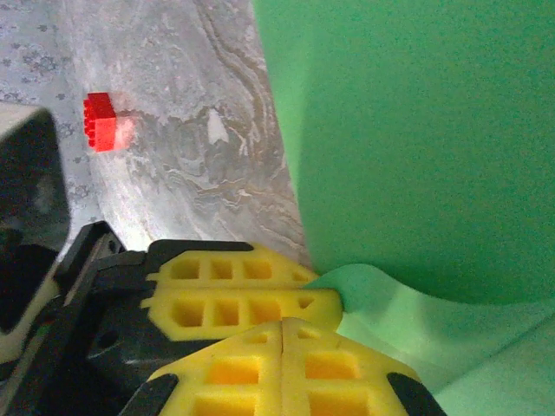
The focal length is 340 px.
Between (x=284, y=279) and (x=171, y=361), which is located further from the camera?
(x=284, y=279)

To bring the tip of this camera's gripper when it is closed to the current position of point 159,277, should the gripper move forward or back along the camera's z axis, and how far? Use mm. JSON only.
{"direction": "forward", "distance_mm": 20}

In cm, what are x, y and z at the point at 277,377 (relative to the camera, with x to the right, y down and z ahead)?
(0.0, 3.1, 6.2)

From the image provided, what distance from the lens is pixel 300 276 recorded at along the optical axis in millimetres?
123

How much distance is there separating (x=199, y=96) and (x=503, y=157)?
0.489ft

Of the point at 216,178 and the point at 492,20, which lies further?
the point at 216,178

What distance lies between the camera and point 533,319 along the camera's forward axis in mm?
73

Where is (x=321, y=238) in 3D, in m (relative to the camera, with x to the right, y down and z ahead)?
(0.016, 0.011, 0.126)

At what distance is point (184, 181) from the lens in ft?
0.746

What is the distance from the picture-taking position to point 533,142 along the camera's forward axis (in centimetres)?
6.6

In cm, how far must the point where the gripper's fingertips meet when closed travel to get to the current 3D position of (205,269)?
4.1

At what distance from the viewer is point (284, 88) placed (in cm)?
12.2

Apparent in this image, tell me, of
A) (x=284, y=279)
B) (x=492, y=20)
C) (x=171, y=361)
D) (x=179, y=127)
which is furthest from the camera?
(x=179, y=127)

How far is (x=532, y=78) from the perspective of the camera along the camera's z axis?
6.4cm

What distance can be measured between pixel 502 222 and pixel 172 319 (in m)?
0.090

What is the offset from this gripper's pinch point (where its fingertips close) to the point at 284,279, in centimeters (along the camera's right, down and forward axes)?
(0.1, -1.0, 2.6)

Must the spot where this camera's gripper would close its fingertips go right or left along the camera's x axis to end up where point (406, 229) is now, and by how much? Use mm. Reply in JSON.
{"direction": "right", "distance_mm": 35}

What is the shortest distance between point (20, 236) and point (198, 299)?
0.167 ft

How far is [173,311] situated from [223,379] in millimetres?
37

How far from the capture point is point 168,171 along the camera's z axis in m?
0.249

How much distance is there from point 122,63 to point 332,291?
0.872ft

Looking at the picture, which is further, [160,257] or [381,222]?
[160,257]

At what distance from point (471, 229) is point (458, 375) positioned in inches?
1.64

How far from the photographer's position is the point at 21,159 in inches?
3.21

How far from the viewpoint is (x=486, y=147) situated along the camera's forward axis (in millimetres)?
73

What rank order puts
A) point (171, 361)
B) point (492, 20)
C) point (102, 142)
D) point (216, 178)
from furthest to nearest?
point (102, 142), point (216, 178), point (171, 361), point (492, 20)

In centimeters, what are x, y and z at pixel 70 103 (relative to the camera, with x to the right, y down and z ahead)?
(-36.8, -18.6, 59.4)
